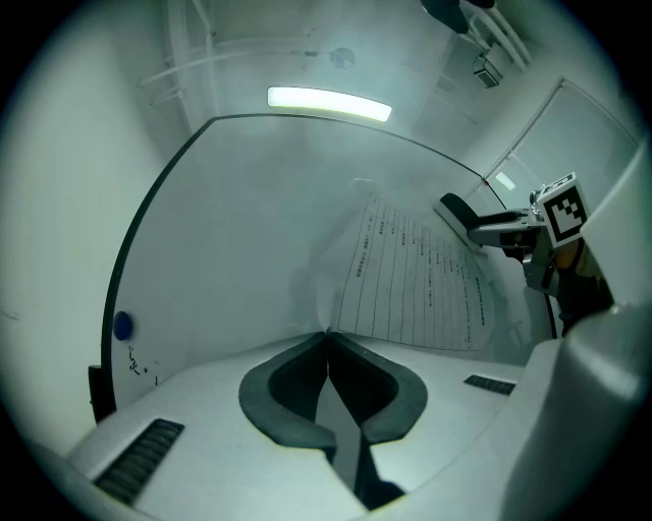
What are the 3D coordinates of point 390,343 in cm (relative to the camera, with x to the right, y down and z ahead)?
(6.3, 8.4, 13.2)

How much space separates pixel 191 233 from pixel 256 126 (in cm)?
31.3

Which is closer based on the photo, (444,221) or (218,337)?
(218,337)

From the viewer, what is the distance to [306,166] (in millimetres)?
228

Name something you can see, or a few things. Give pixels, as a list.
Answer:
- long ceiling lamp (327, 103)

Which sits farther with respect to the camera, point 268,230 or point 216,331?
point 268,230

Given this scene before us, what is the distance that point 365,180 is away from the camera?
23.6 centimetres

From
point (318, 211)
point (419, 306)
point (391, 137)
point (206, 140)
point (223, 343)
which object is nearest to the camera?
point (223, 343)

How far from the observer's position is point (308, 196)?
197 millimetres

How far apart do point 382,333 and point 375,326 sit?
0.011 meters

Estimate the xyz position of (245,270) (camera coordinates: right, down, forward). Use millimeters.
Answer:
(-80, 12, 140)

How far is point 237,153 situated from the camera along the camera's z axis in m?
0.220

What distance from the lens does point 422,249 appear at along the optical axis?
17.9 cm

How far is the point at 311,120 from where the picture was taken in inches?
13.27

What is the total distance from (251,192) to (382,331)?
22.5 centimetres

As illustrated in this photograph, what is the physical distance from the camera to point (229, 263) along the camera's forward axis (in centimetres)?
14.0

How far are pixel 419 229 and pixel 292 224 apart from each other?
17.0cm

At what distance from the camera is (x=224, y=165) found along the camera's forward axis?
0.658ft
